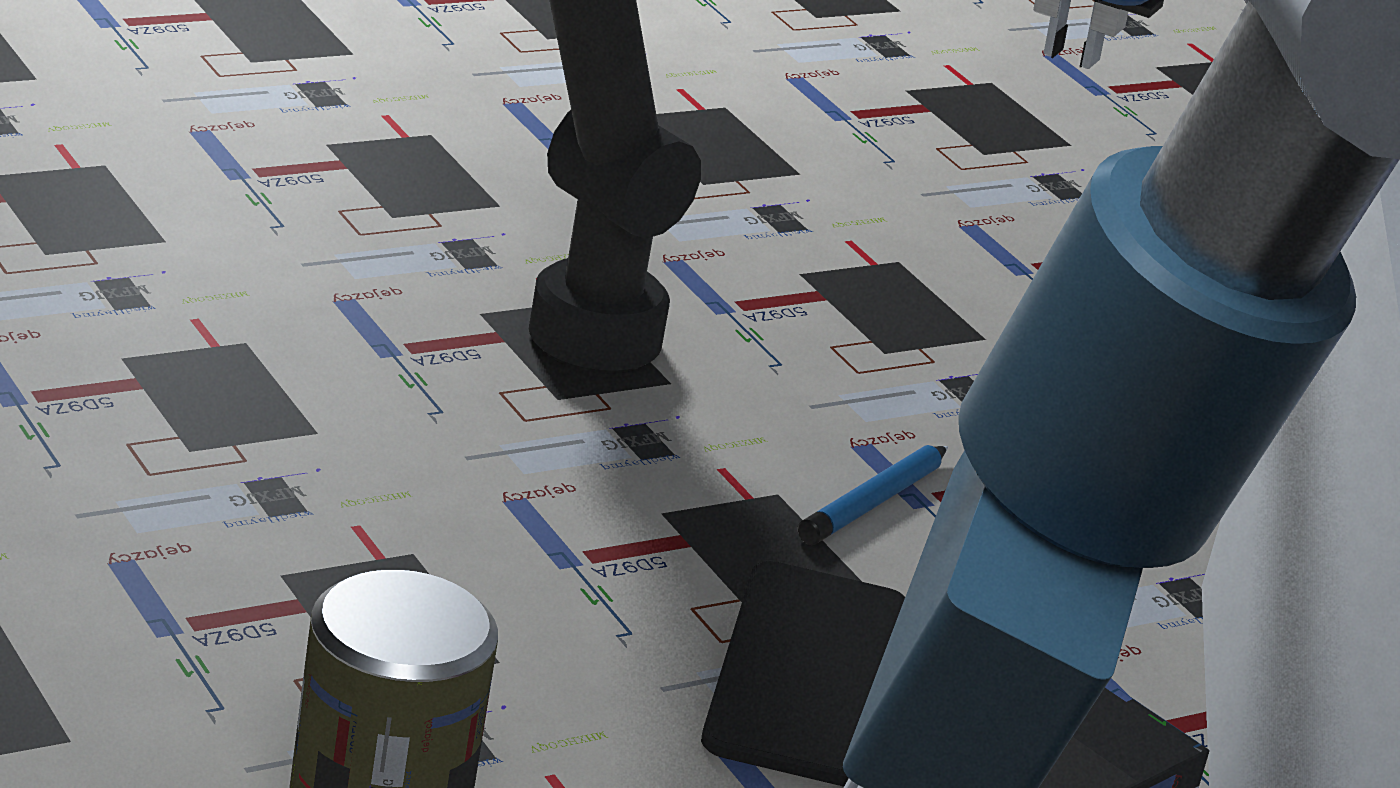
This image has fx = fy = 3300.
[request] I'd like the distance from the camera to the phone at x=799, y=670. Measure in centimeters. No need to be exact. Write numbers in words.
[reply] One hundred forty-nine centimetres.
[request] The spot at x=442, y=649 is how far from the camera? Measure in centimeters. No need to be exact. Write numbers in words.
[reply] One hundred twenty-eight centimetres.
[request] Report the depth value at the marker at x=870, y=494. Measure in centimeters. No need to be exact. Write numbers in words.
[reply] One hundred sixty-three centimetres.
[request] Do you think the spot at x=1013, y=557 or the spot at x=787, y=148 is closer to the camera?
[reply] The spot at x=1013, y=557.
[request] Range to the spot at x=906, y=458? Measure in centimeters. No need to be exact. Write numbers in words.
[reply] One hundred sixty-six centimetres.
[request] How far are the spot at x=1013, y=557 and the marker at x=870, y=494 from each other? Measure in centimeters. No need to be exact. Write numbers in words.
[reply] Ninety-two centimetres.
[request] distance the spot at x=457, y=636 and the phone at x=799, y=670
Measure in centimeters. No need to be exact. Write numbers in words.
[reply] Twenty-five centimetres.
